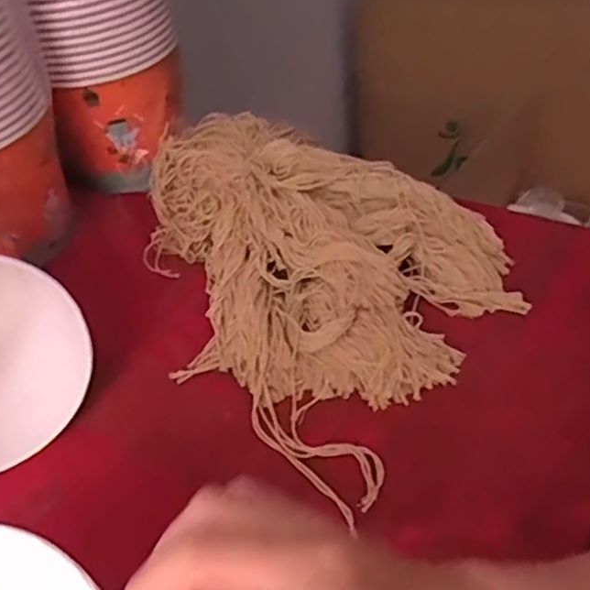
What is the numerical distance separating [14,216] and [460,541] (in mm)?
458

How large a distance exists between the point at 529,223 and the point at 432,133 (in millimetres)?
1147

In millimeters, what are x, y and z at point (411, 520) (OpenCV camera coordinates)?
(74, 143, 408)

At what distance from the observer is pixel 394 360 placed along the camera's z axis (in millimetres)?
468

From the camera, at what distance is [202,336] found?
52.6cm

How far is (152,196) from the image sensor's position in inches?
24.78

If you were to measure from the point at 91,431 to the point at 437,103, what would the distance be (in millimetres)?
1357

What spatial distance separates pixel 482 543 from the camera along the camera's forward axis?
397 mm

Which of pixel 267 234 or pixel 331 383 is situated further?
pixel 267 234

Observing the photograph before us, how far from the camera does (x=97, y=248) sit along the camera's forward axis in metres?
0.653

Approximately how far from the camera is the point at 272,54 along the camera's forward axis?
2044 millimetres

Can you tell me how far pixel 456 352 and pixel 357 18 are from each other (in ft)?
4.526

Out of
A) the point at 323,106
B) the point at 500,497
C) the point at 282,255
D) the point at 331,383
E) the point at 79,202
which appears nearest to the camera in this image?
the point at 500,497

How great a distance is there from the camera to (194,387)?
49.8cm

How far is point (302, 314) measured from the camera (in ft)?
1.693

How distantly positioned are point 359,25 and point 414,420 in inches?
56.50

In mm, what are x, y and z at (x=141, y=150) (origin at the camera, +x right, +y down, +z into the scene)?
(-162, -152, 687)

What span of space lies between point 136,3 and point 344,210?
0.893ft

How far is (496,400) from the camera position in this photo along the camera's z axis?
45.4cm

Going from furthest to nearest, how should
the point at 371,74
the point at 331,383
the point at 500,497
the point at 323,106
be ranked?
the point at 323,106, the point at 371,74, the point at 331,383, the point at 500,497

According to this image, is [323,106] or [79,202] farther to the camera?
[323,106]

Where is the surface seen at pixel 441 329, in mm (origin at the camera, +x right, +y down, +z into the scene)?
(114, 27, 506)

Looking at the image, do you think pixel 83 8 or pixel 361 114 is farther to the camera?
pixel 361 114
